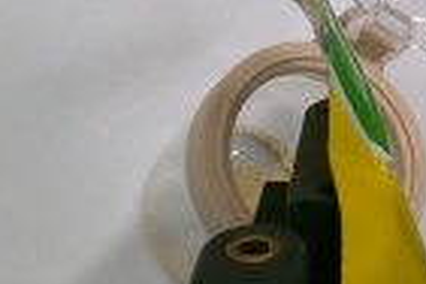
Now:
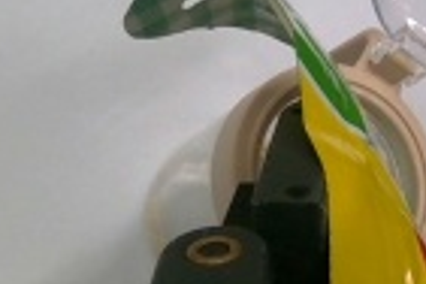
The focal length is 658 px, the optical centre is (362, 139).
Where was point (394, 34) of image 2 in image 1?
[369, 8]
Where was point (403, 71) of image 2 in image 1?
[382, 47]
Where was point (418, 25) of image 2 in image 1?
out of view
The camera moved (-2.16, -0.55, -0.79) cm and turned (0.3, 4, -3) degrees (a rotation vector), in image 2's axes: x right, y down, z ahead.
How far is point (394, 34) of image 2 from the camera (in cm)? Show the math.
Same point in image 1: (369, 8)
Lens distortion: small
Without the rotation = (369, 8) rotated by (-0.3, -4, 3) degrees = (330, 11)
Shift in x = 330 - 394 = -64 px
Pixels from centre = 330 - 362 = -32 px
Depth = (focal length * move right - pixels from centre * move ahead) / shift = (658 * (-2.16) - (-32) * (-0.79)) / (-64) = (-1421.28 - 25.28) / (-64) = -1446.56 / (-64) = 22.6 cm
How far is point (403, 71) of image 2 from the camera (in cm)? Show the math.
Same point in image 1: (382, 47)
Lens distortion: small
Without the rotation = (382, 47) rotated by (-0.3, -4, 3) degrees = (341, 50)
Shift in x = 341 - 403 = -62 px
Pixels from centre = 341 - 362 = -21 px
Depth = (focal length * move right - pixels from centre * move ahead) / shift = (658 * (-2.16) - (-21) * (-0.79)) / (-62) = (-1421.28 - 16.59) / (-62) = -1437.87 / (-62) = 23.2 cm
